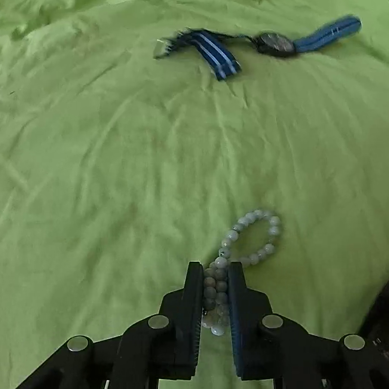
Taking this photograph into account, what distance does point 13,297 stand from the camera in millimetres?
114

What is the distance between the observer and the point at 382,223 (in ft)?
0.474

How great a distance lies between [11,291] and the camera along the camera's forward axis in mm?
115

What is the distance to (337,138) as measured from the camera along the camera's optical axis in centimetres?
17.6

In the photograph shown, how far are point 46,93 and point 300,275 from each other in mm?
225

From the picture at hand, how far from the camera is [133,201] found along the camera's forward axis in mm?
143

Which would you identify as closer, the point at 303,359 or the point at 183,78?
the point at 303,359

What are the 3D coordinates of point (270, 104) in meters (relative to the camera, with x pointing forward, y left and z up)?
(0.185, -0.056, 0.068)

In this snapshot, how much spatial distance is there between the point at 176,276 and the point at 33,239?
8.5 centimetres

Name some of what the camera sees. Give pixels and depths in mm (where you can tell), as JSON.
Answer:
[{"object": "green sheet", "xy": [46, 172], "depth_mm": 149}, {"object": "blue striped strap", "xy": [213, 54], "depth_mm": 198}, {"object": "pale grey-green bead bracelet", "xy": [254, 235]}]

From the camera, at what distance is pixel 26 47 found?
0.219 meters

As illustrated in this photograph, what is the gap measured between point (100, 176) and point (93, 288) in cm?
6.4

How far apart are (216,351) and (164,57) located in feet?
0.704

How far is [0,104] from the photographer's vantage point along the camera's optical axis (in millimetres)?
178

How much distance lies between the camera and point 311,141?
0.172 meters

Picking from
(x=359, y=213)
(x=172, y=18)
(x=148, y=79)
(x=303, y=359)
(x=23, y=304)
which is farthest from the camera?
(x=172, y=18)

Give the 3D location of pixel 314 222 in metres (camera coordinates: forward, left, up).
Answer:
(0.144, -0.071, -0.016)

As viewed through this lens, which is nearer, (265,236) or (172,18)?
(265,236)
